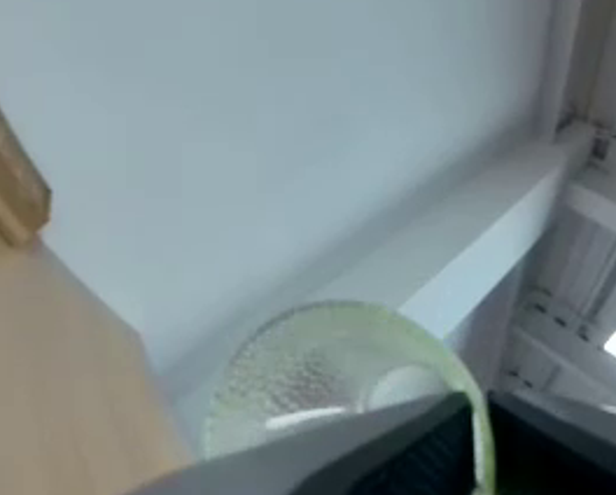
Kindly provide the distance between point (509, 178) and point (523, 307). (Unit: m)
1.89

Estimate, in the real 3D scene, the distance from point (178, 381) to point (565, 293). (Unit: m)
2.54

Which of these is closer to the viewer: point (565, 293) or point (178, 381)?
point (178, 381)

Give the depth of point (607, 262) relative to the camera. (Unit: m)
1.66

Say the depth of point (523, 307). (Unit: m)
2.60

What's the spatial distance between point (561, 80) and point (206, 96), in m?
1.30

